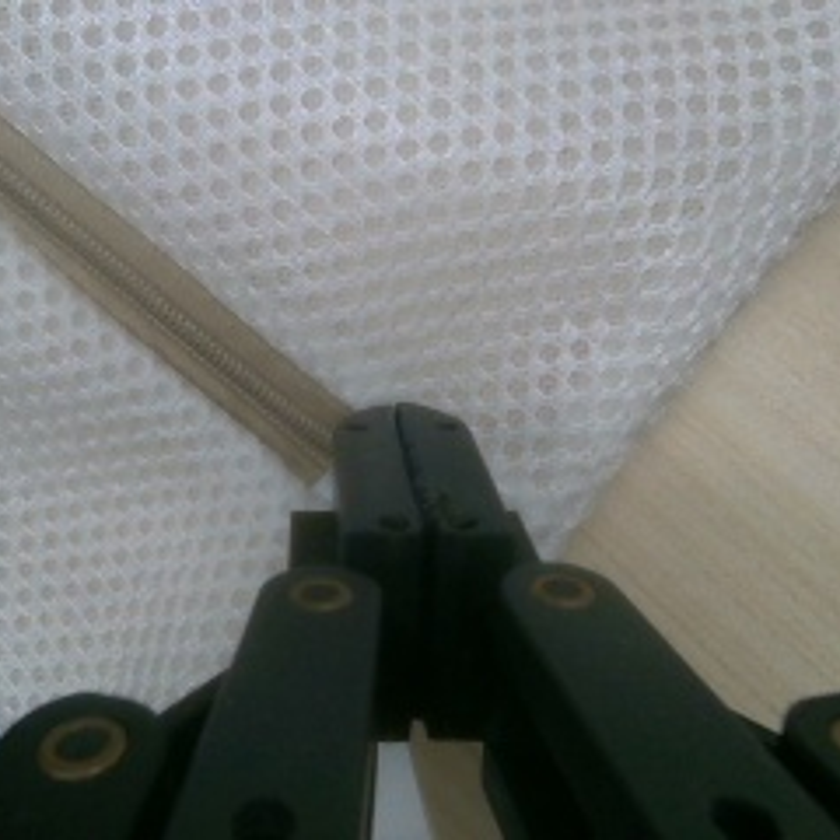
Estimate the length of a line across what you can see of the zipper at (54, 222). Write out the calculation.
Physical size ≈ 1.2 cm
Edge pixels: (35, 245), (85, 186)
Size in pixels = √((85 - 35)² + (245 - 186)²) = 77 px
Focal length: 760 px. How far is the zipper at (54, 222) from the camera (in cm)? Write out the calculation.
Depth = focal length × physical size / size in pixels = 760 × 1.2 / 77 = 11.8 cm
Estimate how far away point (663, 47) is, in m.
0.105
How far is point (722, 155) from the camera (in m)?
0.102
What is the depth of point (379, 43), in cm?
11.3
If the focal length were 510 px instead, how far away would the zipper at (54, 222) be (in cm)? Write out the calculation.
Depth = focal length × physical size / size in pixels = 510 × 1.2 / 77 = 7.9 cm
